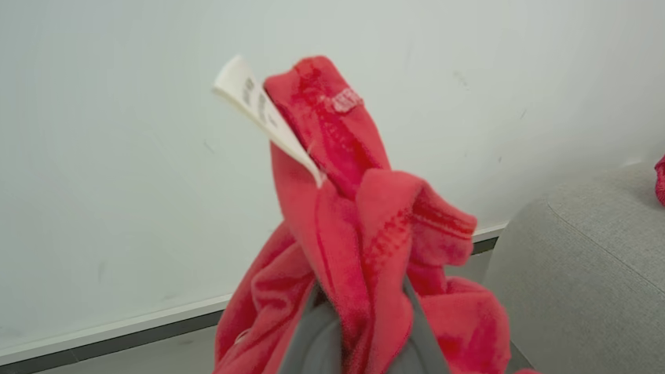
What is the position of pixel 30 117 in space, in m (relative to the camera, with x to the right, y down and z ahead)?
(-0.384, -0.089, 0.507)

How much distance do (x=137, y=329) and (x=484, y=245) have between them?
2.417 ft

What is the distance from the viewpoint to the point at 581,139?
2.783 feet

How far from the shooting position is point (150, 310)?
704 millimetres

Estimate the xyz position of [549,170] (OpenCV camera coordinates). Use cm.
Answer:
(50.3, -3.9, 86.5)

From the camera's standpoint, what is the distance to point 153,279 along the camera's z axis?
676 mm

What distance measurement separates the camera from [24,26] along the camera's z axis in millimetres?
462

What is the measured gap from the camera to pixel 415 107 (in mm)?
676

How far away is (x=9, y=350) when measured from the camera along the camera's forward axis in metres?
0.642

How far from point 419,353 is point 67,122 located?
59.4cm

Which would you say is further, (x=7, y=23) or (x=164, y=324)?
(x=164, y=324)

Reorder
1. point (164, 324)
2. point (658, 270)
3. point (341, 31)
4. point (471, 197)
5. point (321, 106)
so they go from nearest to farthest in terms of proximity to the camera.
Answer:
point (321, 106) → point (658, 270) → point (341, 31) → point (164, 324) → point (471, 197)

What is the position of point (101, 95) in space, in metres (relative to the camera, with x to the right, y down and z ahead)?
(-0.299, -0.119, 0.521)

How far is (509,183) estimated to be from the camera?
2.769 ft

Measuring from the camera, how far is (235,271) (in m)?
0.724

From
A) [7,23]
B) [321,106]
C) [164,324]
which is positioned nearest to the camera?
[321,106]

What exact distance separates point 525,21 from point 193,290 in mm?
760

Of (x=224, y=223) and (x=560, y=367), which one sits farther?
(x=224, y=223)

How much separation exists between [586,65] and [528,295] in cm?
50.2

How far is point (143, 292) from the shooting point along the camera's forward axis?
2.235ft

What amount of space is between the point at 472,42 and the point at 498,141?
0.221 m

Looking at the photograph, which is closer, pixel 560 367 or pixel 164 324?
pixel 560 367

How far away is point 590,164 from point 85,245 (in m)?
1.059
